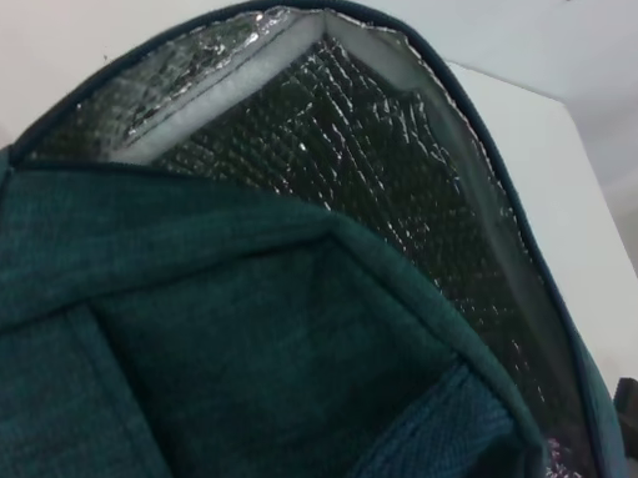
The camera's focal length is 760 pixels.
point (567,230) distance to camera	74.3 centimeters
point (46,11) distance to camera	36.7 centimeters
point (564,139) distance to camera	82.5 centimeters
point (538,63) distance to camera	73.4 centimeters
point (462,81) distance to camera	68.3 centimeters
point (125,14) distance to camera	40.5 centimeters
